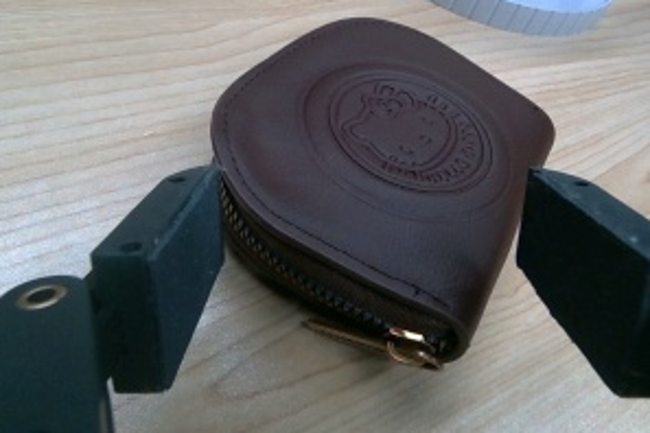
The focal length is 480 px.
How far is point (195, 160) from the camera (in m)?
0.149
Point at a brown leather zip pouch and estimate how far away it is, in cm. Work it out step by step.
Pixel: (379, 143)
Edges: (214, 117), (511, 240)
Span in pixels = √((511 - 214)² + (240 - 117)²) = 321 px
Actual span ≈ 8.2 cm
Distance from the camera = focal length × actual span / span in pixels = 480 × 8.2 / 321 = 12.3 cm
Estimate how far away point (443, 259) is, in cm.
11.1
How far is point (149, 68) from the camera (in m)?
0.167
